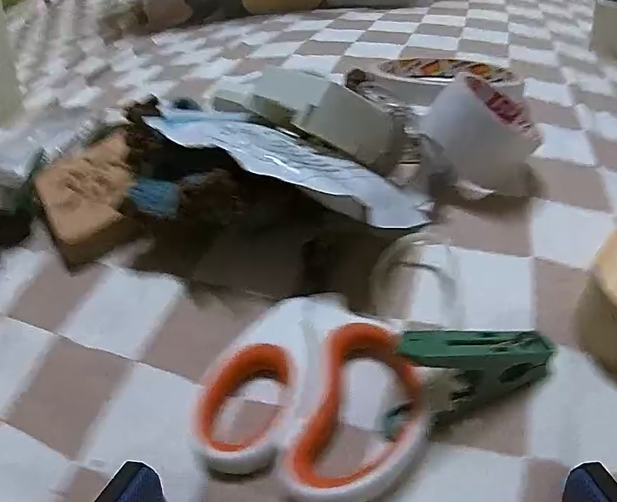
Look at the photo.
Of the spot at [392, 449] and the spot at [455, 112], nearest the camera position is the spot at [392, 449].
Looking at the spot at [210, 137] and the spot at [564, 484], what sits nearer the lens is the spot at [564, 484].
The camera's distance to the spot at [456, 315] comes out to 14.1 centimeters.
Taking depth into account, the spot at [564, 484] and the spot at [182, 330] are 12.3 centimeters apart.
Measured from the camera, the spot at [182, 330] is 15.1 centimeters away.
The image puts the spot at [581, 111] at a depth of 24.6 centimeters.
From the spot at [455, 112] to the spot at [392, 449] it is 12.3 centimeters.
